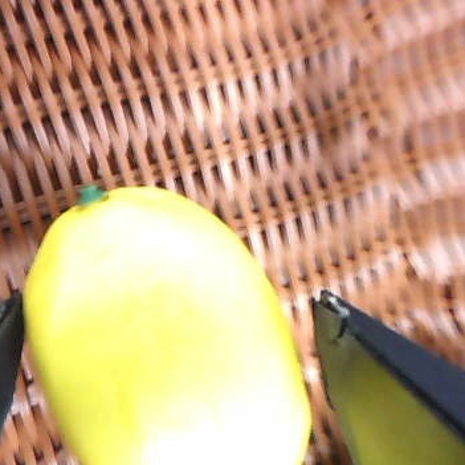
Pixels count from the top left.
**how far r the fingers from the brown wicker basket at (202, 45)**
Around 9.0 cm.

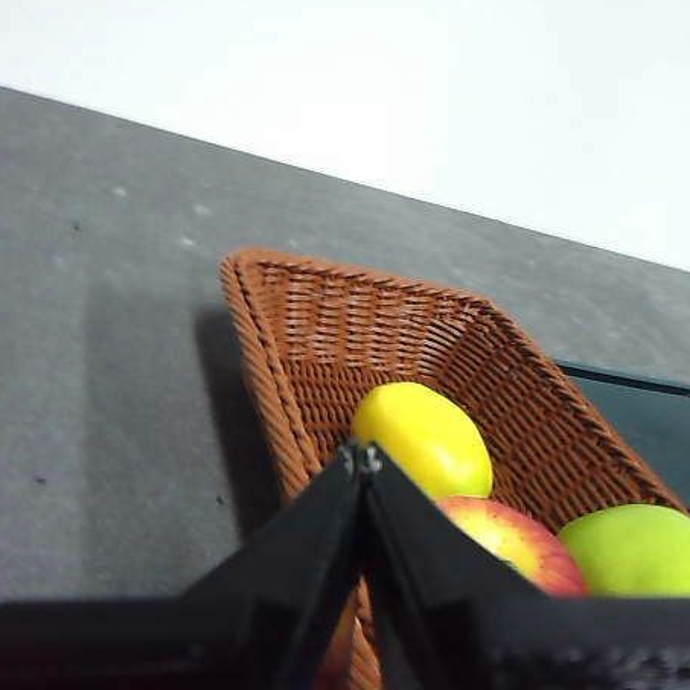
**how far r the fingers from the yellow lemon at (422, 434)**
Around 18.1 cm.

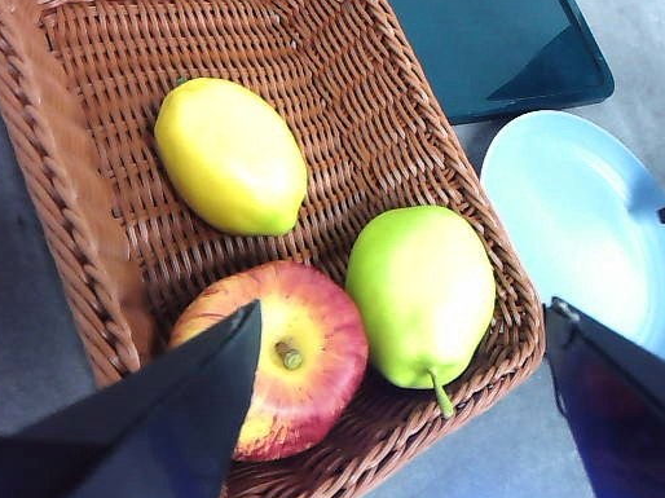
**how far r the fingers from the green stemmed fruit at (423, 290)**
Around 12.5 cm.

